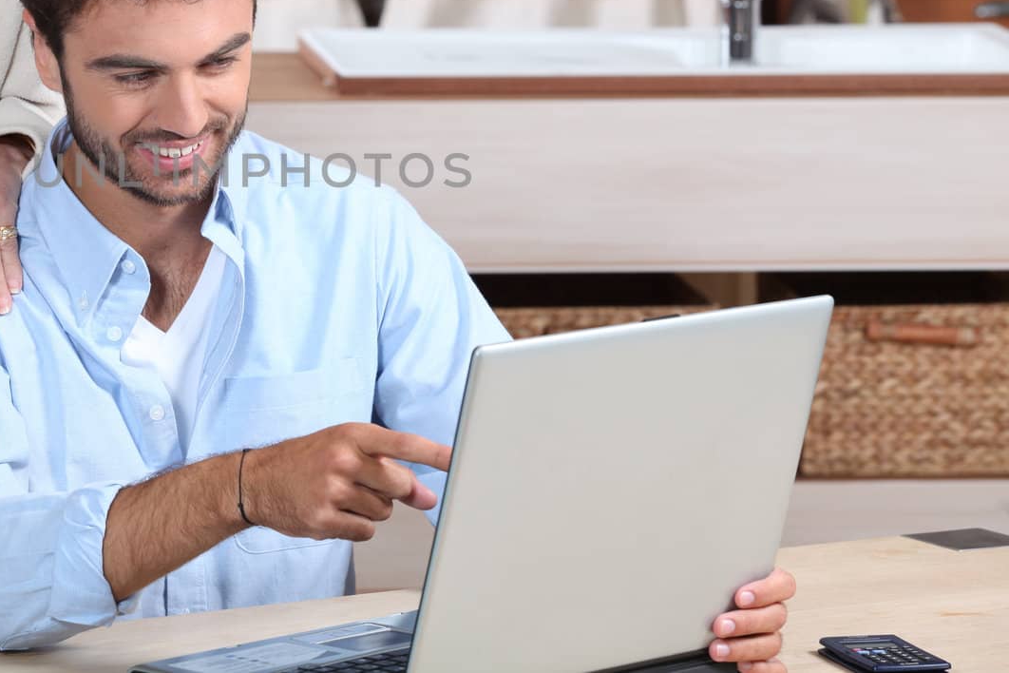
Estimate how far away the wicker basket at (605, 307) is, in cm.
438.7
